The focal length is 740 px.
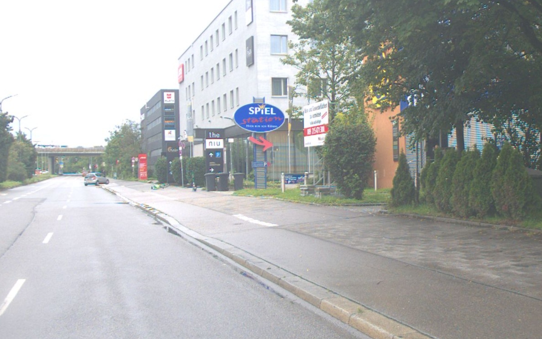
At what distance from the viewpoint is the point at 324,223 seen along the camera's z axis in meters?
17.5

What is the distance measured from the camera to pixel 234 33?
64363 millimetres

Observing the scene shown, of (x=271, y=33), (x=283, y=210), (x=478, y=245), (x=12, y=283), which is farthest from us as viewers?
(x=271, y=33)

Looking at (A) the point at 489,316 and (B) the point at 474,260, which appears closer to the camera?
(A) the point at 489,316

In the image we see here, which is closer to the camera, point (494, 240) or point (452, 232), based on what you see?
point (494, 240)

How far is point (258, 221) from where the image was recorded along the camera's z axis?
20541 mm

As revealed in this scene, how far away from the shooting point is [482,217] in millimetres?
14591

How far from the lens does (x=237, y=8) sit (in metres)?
63.2

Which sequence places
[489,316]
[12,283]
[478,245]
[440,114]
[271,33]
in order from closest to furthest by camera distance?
1. [489,316]
2. [12,283]
3. [478,245]
4. [440,114]
5. [271,33]

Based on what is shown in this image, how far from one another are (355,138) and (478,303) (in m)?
17.1

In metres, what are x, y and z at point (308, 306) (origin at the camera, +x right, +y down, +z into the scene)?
(0.44, 1.51, 8.55)

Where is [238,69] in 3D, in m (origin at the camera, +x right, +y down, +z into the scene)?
(-2.79, -8.12, 63.28)

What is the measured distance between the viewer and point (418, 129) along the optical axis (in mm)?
18890

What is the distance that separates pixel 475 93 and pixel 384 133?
73.7ft

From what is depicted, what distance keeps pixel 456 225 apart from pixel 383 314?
813 cm

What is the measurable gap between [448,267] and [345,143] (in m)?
14.8

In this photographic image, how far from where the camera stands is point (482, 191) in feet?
47.0

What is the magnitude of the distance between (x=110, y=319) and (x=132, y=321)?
0.35 m

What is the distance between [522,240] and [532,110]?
25.0 feet

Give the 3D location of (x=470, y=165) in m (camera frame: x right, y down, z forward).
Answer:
(4.09, -0.07, 14.84)

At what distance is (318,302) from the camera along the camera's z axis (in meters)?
8.59

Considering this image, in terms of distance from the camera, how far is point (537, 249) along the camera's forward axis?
35.3 feet

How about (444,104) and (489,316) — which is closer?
(489,316)
